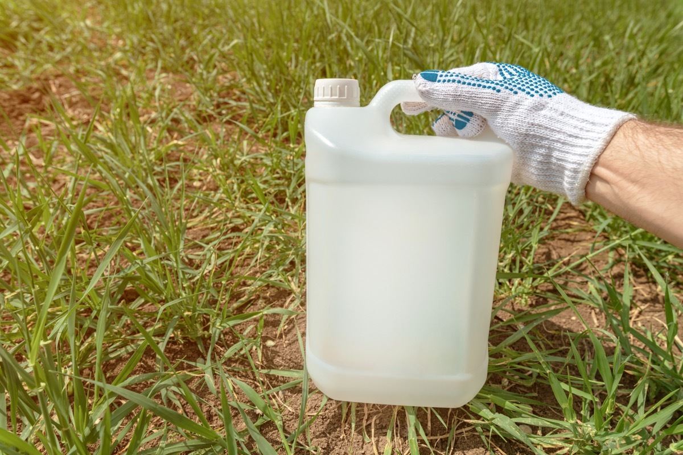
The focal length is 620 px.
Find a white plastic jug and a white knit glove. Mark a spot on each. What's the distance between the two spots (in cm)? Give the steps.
White plastic jug: at (397, 251), depth ≈ 54.6 cm
White knit glove: at (522, 122), depth ≈ 56.4 cm
Gap across the image ≈ 16.5 cm
Depth gap = 56.4 - 54.6 = 1.8 cm
Total distance = √(gap across the image² + depth gap²) = √(16.5² + 1.8²) = 16.6 cm
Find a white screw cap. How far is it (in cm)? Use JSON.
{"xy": [337, 92], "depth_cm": 54.9}
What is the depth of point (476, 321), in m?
0.56
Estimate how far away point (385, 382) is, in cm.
56.9
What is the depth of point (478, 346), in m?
0.56
